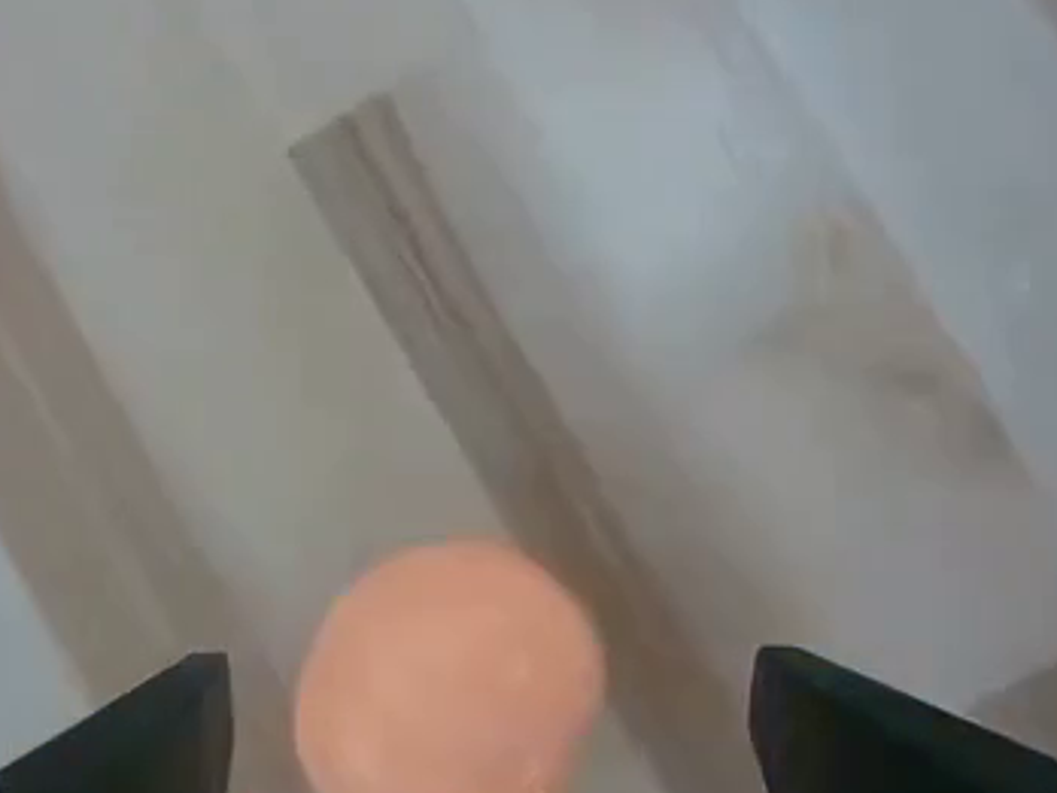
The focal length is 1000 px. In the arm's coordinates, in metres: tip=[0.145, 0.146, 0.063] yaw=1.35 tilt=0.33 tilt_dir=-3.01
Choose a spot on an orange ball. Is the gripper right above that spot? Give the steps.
Orange ball: pixel (451, 703)
Going straight down, the gripper lands at: (503, 621)
Gap right in the image ~ -0.008 m
Gap up in the image ~ -0.011 m
Image right, in the arm's axes = (cos(yaw), sin(yaw)) = (cos(1.35), sin(1.35)) = (0.219, 0.976)
Image up, in the arm's axes = (-sin(yaw), cos(yaw)) = (-0.976, 0.219)
Move = gap right * image right + gap up * image up = -0.008 * (0.219, 0.976) + (-0.011) * (-0.976, 0.219) = (0.009, -0.010) m
New position = tip + move = (0.145, 0.146) + (0.009, -0.010) = (0.154, 0.136) m
Length of the move = sqrt(0.009**2 + (-0.010)**2) = 0.013 m
Lined up (within 0.02 m)? 0.013 < 0.02, so yes
